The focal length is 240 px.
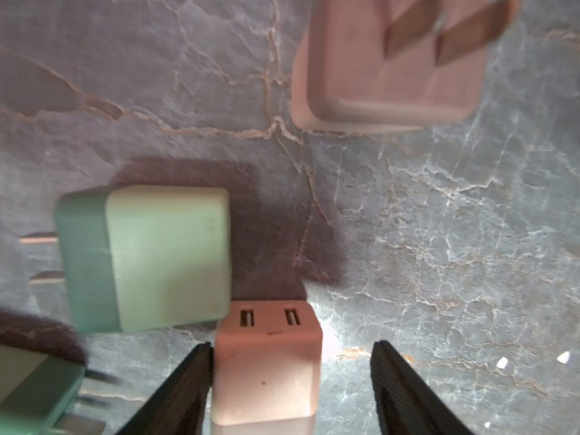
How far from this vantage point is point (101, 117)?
3.32 inches

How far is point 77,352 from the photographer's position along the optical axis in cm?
10.1

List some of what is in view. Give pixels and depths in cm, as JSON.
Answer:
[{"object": "pink plug", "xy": [266, 368], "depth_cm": 8.6}]

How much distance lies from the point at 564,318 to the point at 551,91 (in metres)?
0.125

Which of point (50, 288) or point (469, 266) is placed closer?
point (50, 288)

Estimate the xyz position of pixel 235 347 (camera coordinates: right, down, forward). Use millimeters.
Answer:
(-19, 42, 84)

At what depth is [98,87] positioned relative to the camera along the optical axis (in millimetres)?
82

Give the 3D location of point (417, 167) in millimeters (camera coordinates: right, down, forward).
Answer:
(57, -21, 108)

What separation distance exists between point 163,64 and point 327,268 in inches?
3.84

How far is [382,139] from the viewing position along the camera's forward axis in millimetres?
103

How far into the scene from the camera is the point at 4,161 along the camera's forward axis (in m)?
0.083

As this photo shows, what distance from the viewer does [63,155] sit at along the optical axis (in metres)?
0.085

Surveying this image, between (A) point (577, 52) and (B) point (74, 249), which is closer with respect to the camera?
(B) point (74, 249)

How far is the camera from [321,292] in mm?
114

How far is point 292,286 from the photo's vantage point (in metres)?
0.111

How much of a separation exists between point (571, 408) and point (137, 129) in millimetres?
303

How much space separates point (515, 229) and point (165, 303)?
6.48 inches

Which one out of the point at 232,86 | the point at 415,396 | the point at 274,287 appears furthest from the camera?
the point at 274,287
